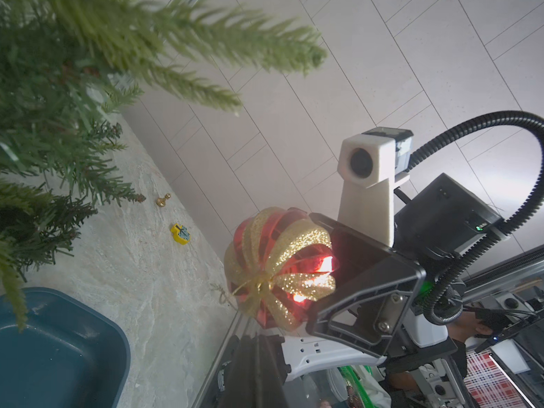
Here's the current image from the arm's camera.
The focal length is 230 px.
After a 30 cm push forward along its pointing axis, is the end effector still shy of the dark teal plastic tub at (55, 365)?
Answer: nope
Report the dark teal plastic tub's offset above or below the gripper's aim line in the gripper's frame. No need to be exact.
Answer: down by 20 cm
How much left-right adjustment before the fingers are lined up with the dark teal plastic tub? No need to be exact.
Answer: left by 25 cm
